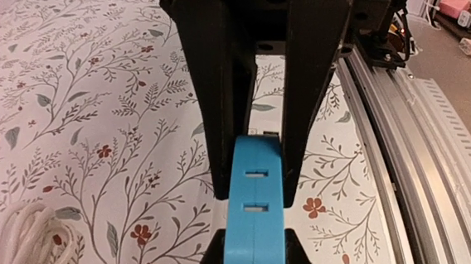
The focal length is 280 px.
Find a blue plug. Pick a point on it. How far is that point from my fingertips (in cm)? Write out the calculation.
Where the fingertips would meet: at (254, 243), depth ≈ 9.3 cm
Blue plug: at (254, 217), depth ≈ 7.5 cm
Ahead = object depth − fingertip depth = 7.5 − 9.3 = -1.8 cm
Right of the fingertips ≈ 0.0 cm
Down from the fingertips ≈ -1.9 cm
Straight-line distance = √(ahead² + right² + down²) = √((-1.8)² + 0.0² + (-1.9)²) = 2.6 cm
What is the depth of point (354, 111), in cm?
31.0
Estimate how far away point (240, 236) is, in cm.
7.0
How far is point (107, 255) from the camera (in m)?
0.155
